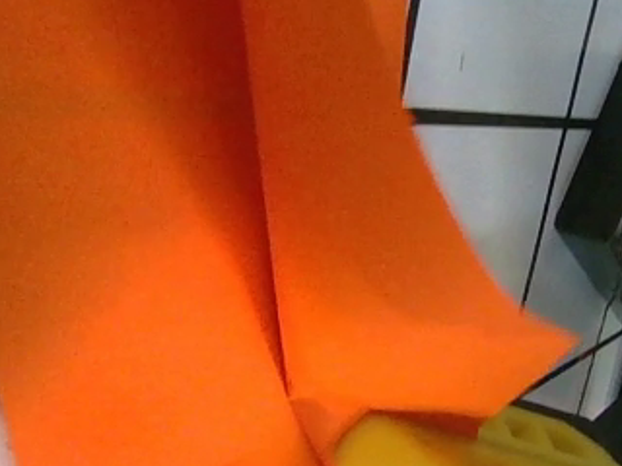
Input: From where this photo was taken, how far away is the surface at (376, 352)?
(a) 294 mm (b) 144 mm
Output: (b)
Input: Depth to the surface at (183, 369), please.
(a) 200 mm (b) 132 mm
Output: (b)
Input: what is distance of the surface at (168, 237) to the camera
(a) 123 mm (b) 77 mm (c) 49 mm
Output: (a)
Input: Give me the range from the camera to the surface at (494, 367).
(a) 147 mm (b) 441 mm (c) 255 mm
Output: (a)
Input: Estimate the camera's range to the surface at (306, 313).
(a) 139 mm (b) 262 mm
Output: (a)
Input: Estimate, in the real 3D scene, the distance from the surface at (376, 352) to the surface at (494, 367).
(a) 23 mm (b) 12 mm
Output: (a)
